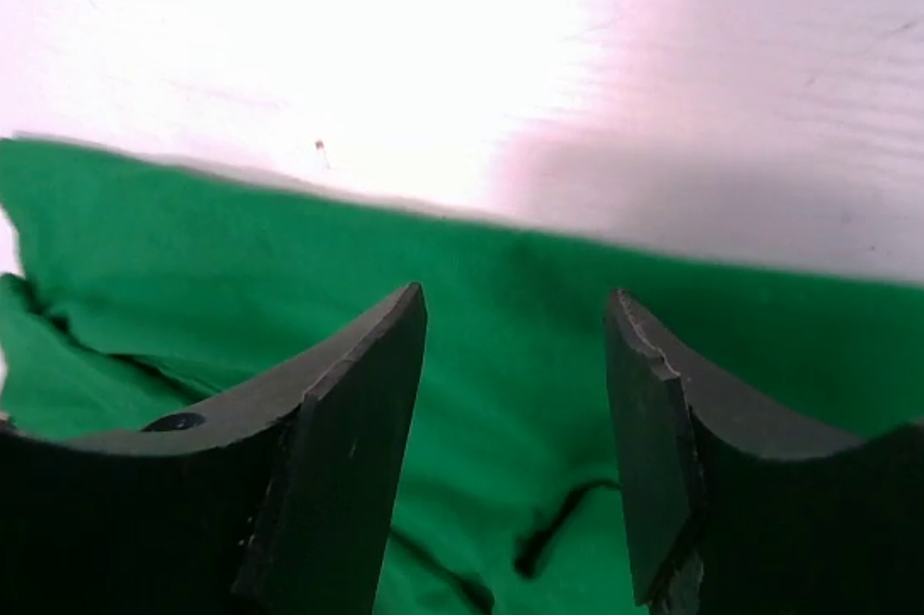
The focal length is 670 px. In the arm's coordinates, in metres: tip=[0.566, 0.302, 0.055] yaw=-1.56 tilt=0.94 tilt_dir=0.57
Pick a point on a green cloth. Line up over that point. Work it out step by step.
Green cloth: pixel (196, 277)
Where the gripper would land: (578, 283)
Error right in the picture ≈ -0.178 m
Error up in the picture ≈ -0.019 m
Picture right, in the arm's axes = (cos(yaw), sin(yaw)) = (cos(-1.56), sin(-1.56)) = (0.011, -1.000)
Picture up, in the arm's axes = (-sin(yaw), cos(yaw)) = (1.000, 0.011)
Move = error right × picture right + error up × picture up = -0.178 × (0.011, -1.000) + (-0.019) × (1.000, 0.011) = (-0.021, 0.178) m
Goal = tip + move = (0.566, 0.302) + (-0.021, 0.178) = (0.545, 0.480) m
Length of the move = √((-0.021)² + 0.178²) = 0.179 m
Lined up before the move (within 0.02 m)? 0.179 ≥ 0.02, so no
